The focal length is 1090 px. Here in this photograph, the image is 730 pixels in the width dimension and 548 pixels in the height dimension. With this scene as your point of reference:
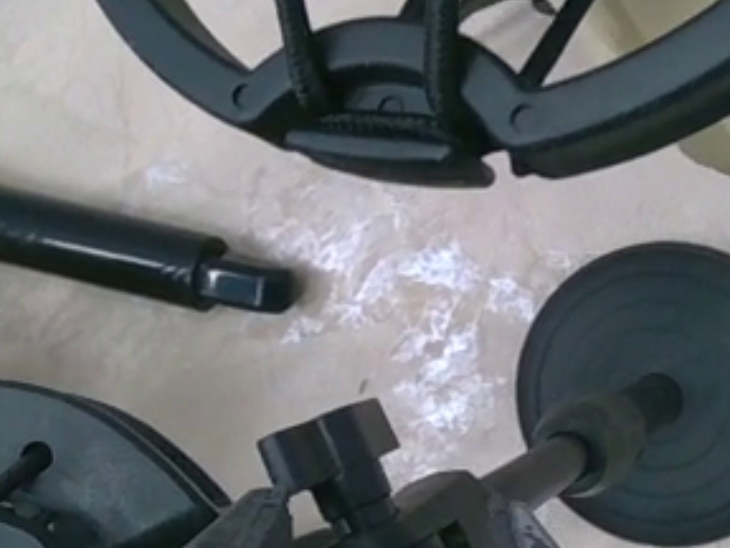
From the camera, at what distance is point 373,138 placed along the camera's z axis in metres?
0.093

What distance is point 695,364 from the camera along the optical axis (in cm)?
38.0

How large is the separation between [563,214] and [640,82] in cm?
33.5

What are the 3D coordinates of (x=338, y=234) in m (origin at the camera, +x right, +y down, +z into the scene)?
(-0.010, -0.015, 0.450)

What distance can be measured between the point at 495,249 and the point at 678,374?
0.086m

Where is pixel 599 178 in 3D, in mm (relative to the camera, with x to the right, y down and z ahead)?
(89, -35, 407)

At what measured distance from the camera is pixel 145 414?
48.5 centimetres

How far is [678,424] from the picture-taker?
38.1 centimetres

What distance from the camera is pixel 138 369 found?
19.17 inches

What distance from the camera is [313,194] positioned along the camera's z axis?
455 millimetres

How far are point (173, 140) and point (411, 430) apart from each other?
0.164m

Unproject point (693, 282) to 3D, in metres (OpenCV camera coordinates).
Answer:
(0.118, 0.003, 0.383)

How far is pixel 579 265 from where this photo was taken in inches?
16.09

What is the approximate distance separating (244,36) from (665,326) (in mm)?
214

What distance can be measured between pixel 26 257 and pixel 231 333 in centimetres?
9.4

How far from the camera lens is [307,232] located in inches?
17.94

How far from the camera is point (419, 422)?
43.4 cm
